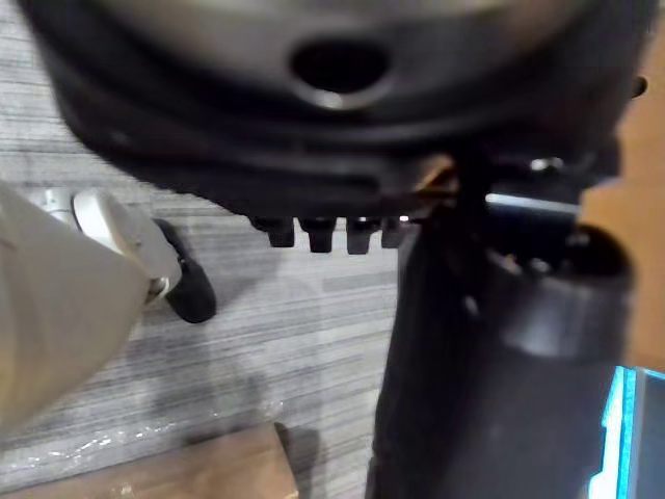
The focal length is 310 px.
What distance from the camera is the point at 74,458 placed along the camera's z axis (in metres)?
0.500

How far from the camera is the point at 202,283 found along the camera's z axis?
1.750ft

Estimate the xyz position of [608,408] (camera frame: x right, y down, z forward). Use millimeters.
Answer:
(38, 20, 44)

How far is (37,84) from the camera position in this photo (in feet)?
1.490

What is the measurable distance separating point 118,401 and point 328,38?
711 mm

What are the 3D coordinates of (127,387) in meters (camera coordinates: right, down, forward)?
(-0.396, 0.219, 0.556)

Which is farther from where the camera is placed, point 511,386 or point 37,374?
point 37,374

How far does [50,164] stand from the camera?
478mm

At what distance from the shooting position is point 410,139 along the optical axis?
4.4 centimetres

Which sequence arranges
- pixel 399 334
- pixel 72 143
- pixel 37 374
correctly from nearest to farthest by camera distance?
1. pixel 399 334
2. pixel 37 374
3. pixel 72 143

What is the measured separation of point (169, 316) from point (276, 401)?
300 millimetres

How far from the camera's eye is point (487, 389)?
43 mm

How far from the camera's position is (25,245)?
14.5 cm

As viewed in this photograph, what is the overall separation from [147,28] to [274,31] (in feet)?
0.049

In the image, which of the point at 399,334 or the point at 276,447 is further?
the point at 276,447

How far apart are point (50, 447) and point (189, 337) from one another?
27.3 cm

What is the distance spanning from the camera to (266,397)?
2.240ft

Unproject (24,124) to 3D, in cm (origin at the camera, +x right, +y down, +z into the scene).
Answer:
(-49.0, -21.5, 45.6)

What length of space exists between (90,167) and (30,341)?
49.8cm

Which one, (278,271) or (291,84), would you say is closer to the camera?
(291,84)

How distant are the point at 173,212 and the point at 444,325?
24.12 inches

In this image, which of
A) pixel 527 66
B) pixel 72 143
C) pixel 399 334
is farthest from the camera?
pixel 72 143

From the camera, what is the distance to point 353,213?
0.067m
